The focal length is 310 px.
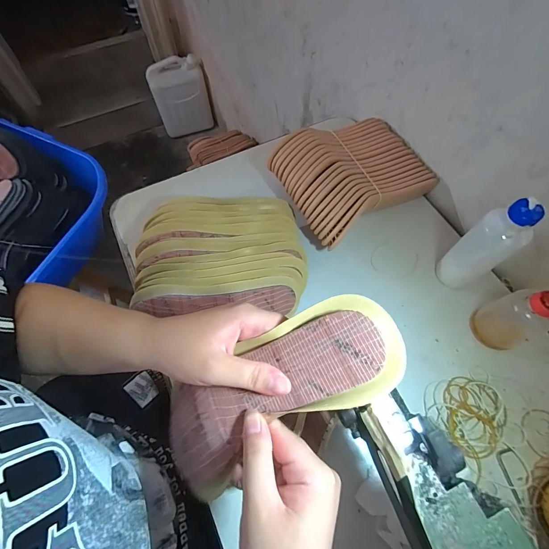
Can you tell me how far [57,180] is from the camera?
2.270 feet

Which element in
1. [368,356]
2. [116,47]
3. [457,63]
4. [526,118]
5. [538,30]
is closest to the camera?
[368,356]

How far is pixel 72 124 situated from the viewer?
64.68 inches

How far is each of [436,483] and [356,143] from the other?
1.654 ft

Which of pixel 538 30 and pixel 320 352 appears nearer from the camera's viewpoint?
pixel 320 352

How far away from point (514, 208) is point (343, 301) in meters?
0.262

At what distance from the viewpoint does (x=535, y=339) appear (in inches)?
17.58

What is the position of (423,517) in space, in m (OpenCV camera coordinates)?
(0.106, 0.172, 0.223)

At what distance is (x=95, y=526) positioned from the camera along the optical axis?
235mm

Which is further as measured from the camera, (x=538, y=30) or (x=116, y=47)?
(x=116, y=47)

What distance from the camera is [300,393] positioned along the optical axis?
0.236 meters

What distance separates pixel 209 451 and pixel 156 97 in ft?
5.563

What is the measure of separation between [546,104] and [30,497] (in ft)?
1.907

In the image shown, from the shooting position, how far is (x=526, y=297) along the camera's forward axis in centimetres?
38.1

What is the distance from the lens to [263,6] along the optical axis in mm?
902

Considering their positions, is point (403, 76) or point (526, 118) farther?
point (403, 76)

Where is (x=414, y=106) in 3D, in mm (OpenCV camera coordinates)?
(231, -277, 518)

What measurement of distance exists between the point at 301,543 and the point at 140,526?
0.150 metres

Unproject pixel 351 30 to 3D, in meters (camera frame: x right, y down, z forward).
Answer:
(0.136, -0.434, 0.557)

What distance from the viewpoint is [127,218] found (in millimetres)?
571

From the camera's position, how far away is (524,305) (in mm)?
382

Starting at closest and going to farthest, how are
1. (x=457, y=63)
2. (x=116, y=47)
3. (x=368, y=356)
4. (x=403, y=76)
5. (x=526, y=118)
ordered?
(x=368, y=356) < (x=526, y=118) < (x=457, y=63) < (x=403, y=76) < (x=116, y=47)

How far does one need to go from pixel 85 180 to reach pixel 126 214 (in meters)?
0.216
